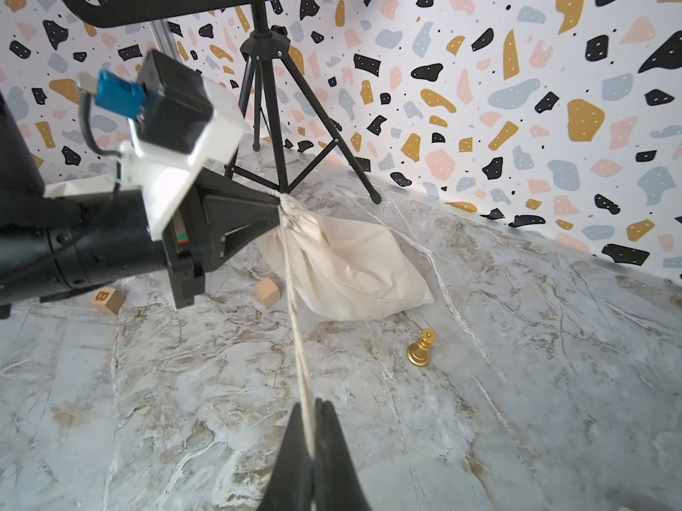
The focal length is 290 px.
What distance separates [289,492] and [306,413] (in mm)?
27

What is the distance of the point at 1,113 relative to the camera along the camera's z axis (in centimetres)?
10.6

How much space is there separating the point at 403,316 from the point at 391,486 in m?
0.20

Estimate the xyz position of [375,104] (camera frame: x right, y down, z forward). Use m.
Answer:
(0.064, -0.273, 0.563)

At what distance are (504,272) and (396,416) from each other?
0.965 ft

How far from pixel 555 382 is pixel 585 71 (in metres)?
0.39

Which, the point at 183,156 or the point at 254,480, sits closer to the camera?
the point at 183,156

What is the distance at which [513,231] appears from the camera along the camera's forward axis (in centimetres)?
57.5

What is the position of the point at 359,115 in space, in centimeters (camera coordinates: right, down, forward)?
(3.6, -26.8, 59.3)

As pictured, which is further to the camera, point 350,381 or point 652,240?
point 652,240

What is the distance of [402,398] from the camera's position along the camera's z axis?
38.7cm

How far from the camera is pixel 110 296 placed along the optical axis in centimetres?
42.0

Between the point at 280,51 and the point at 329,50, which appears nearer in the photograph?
the point at 280,51

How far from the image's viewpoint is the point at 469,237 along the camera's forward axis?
21.73 inches

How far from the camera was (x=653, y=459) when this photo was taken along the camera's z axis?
366 mm

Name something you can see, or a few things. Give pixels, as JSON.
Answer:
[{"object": "soil bag", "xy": [348, 260]}, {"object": "drawstring", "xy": [296, 328]}]

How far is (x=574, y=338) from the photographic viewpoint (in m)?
0.45

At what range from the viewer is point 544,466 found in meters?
0.35
